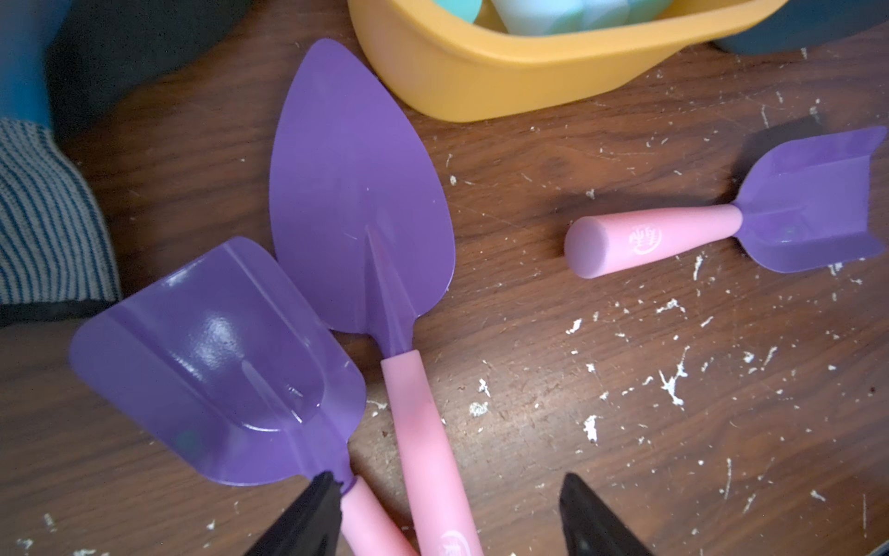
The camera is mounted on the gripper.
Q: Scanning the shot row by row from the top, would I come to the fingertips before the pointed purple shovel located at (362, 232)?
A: No.
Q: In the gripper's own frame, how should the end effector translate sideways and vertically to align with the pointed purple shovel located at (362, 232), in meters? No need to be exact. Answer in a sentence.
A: Aligning the claw with the pointed purple shovel located at (362, 232) in the end effector's frame takes 0.03 meters to the left and 0.05 meters up.
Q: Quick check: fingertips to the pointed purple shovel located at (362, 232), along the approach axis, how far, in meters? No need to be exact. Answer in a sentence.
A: Ignoring sideways offset, the pointed purple shovel located at (362, 232) is ahead of the fingertips along the gripper's pointing direction by 0.06 meters.
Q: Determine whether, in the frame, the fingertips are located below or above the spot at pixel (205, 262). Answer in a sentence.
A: The fingertips appear below the spot at pixel (205, 262) in the frame.
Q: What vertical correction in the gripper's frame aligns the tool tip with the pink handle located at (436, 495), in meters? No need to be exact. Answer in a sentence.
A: The up/down move of the end effector in its own frame that lines it up with the pink handle located at (436, 495) is 0.03 meters down.
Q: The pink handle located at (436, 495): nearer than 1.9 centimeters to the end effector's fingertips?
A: No
